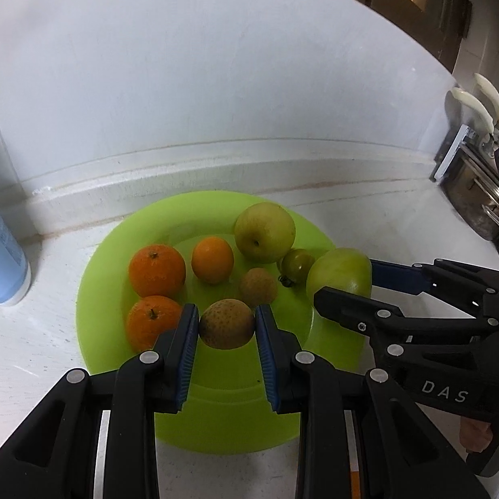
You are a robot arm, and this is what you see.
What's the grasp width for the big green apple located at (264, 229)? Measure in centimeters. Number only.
4.8
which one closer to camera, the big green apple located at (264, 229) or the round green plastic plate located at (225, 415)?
round green plastic plate
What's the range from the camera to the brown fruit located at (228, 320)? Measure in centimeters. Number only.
11.3
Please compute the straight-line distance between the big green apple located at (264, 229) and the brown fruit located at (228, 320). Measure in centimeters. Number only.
8.7
